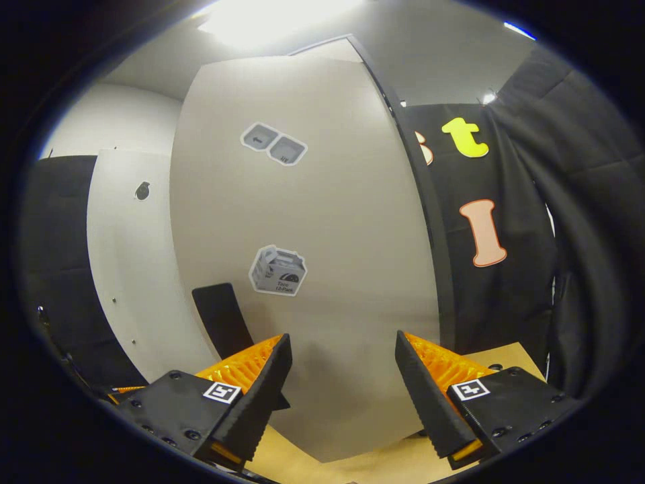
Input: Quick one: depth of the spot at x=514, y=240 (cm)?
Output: Approximately 65.1 centimetres.
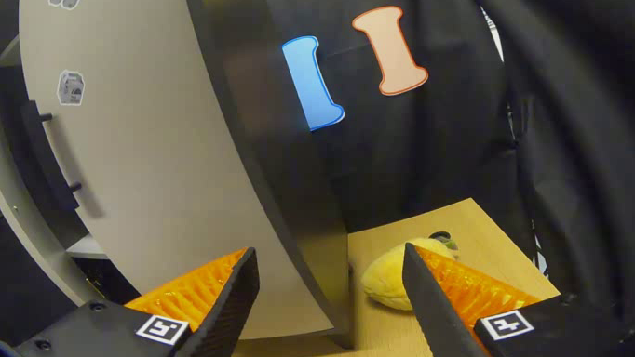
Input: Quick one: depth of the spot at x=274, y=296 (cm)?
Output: Approximately 36.7 centimetres.
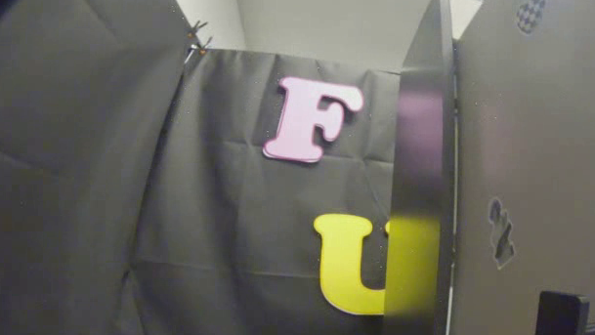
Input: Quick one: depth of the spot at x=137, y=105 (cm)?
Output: Approximately 83.2 centimetres.
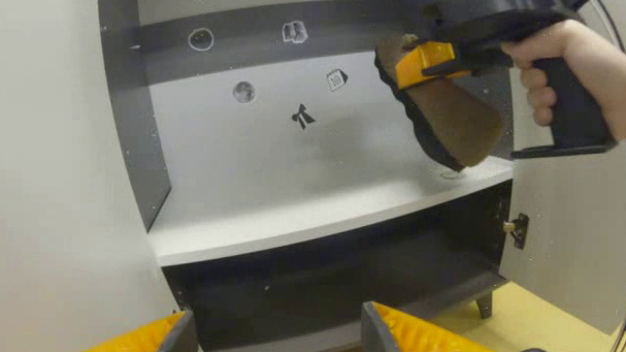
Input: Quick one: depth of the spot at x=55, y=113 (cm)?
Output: Approximately 15.5 centimetres.
